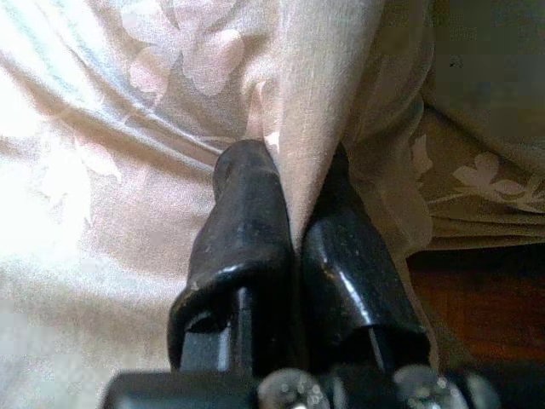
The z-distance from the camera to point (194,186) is 10 centimeters.
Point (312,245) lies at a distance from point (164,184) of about 6 centimeters.
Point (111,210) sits 10 centimeters from the camera.
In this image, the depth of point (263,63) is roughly 8 centimeters.
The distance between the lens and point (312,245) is 6 centimeters.
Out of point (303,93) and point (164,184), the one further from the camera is point (164,184).
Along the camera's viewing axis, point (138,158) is 10 centimeters out.
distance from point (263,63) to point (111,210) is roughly 6 centimeters
